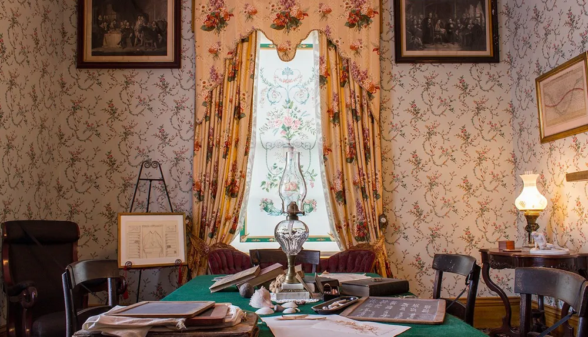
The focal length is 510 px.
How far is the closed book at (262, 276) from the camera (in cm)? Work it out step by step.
Endpoints: (243, 283), (283, 267)
Real size ≈ 18.9 cm
Apparent size = √((283 − 243)² + (283 − 267)²) = 43 px
Depth = focal length × real size / apparent size = 510 × 18.9 / 43 = 224.2 cm
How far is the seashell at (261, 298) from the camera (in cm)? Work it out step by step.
Endpoints: (249, 304), (273, 304)
Real size ≈ 8.6 cm
Apparent size = 273 − 249 = 24 px
Depth = focal length × real size / apparent size = 510 × 8.6 / 24 = 182.8 cm
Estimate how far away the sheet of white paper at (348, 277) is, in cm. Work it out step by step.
Endpoints: (320, 277), (371, 277)
Real size ≈ 25.2 cm
Apparent size = 371 − 320 = 51 px
Depth = focal length × real size / apparent size = 510 × 25.2 / 51 = 252.0 cm
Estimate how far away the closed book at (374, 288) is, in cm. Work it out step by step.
Endpoints: (340, 287), (409, 286)
Real size ≈ 27.5 cm
Apparent size = √((409 − 340)² + (287 − 286)²) = 69 px
Depth = focal length × real size / apparent size = 510 × 27.5 / 69 = 203.3 cm
